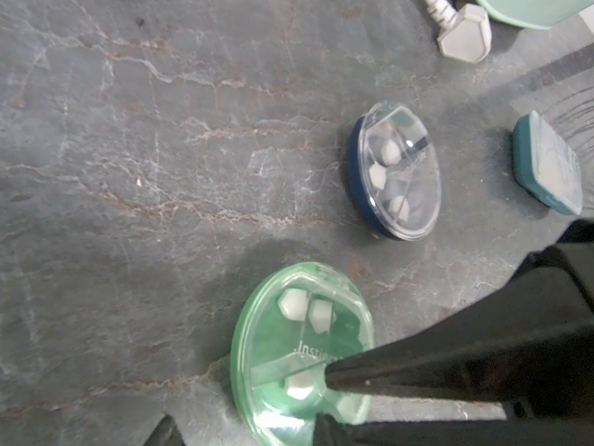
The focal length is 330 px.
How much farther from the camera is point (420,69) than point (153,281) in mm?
Around 148mm deeper.
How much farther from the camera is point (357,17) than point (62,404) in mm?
Around 131mm deeper.
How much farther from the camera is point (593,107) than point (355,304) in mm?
Around 411mm deeper.
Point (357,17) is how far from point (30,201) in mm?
It comes to 209mm.
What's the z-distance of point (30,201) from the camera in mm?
The depth is 93mm.
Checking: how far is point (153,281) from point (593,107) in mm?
I get 688mm.
